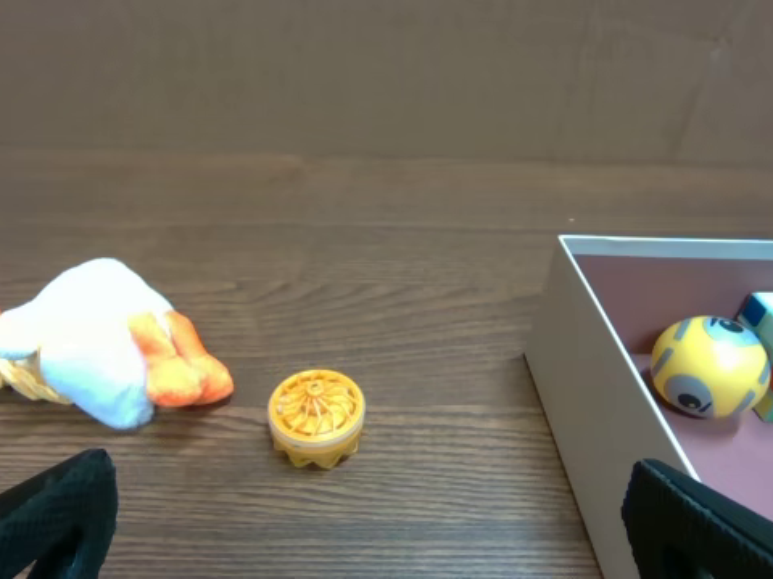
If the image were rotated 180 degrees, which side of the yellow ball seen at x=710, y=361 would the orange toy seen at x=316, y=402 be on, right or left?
Right
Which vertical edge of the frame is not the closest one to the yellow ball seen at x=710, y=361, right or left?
Left
